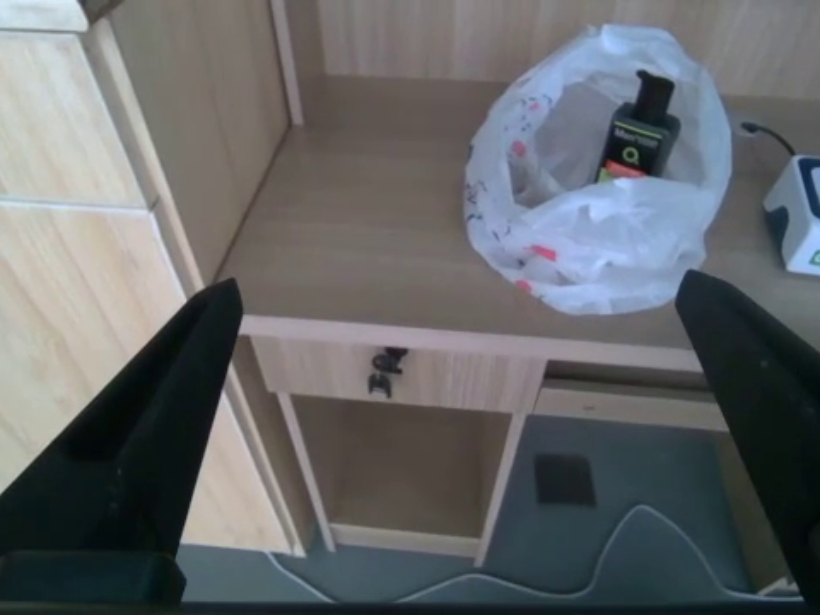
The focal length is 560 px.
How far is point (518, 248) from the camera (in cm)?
47.4
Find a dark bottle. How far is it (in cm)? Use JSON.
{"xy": [636, 134], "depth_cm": 54.8}
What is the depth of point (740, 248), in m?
0.570
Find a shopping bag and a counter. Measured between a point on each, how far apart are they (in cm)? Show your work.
Shopping bag: pixel (593, 188), depth ≈ 40.6 cm
Counter: pixel (371, 255), depth ≈ 55.4 cm
Difference in the image plane ≈ 17.3 cm
Depth difference = 55.4 − 40.6 = 14.8 cm
Distance = √(difference in the image plane² + depth difference²) = √(17.3² + 14.8²) = 22.8 cm
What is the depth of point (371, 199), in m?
0.610
